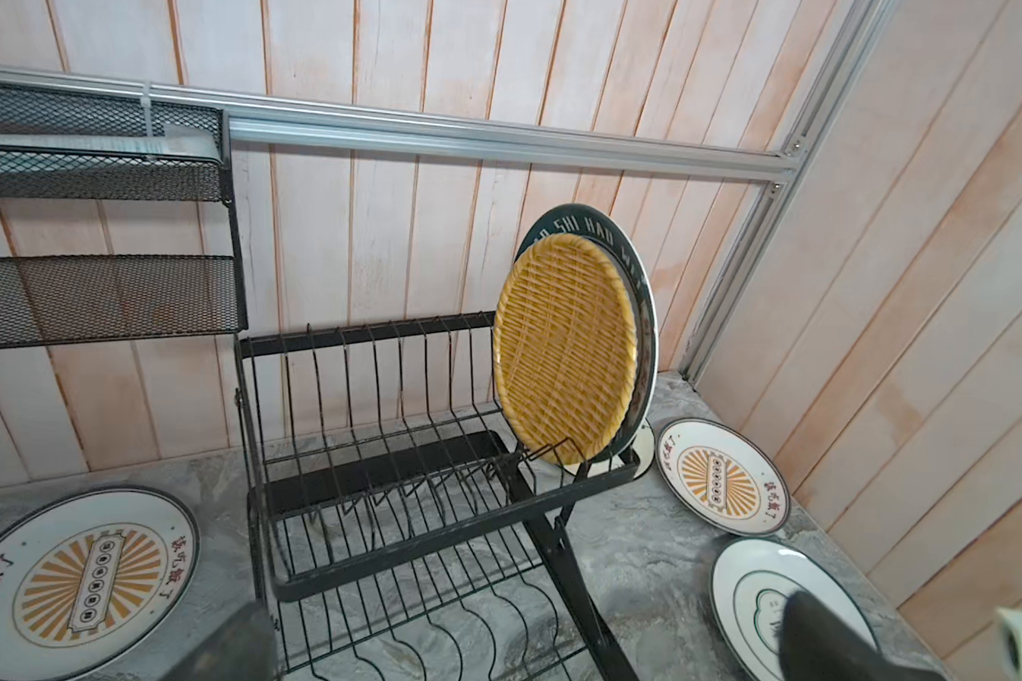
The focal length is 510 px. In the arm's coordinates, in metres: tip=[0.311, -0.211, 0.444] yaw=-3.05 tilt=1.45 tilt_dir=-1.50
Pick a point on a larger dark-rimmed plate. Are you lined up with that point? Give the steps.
Larger dark-rimmed plate: at (607, 241)
Where the gripper would land, going straight down: below the image
Offset right in the image ≈ 0.075 m
Offset up in the image ≈ 0.298 m
Image right, in the arm's axes = (cos(yaw), sin(yaw)) = (cos(-3.05), sin(-3.05)) = (-0.996, -0.091)
Image up, in the arm's axes = (-sin(yaw), cos(yaw)) = (0.091, -0.996)
Move = offset right · image right + offset up · image up = 0.075 · (-0.996, -0.091) + 0.298 · (0.091, -0.996) = (-0.048, -0.304) m
Goal = tip + move = (0.311, -0.211) + (-0.048, -0.304) = (0.263, -0.515) m
Distance to move = √((-0.048)² + (-0.304)²) = 0.308 m
Lined up (within 0.02 m)? 0.308 ≥ 0.02, so no
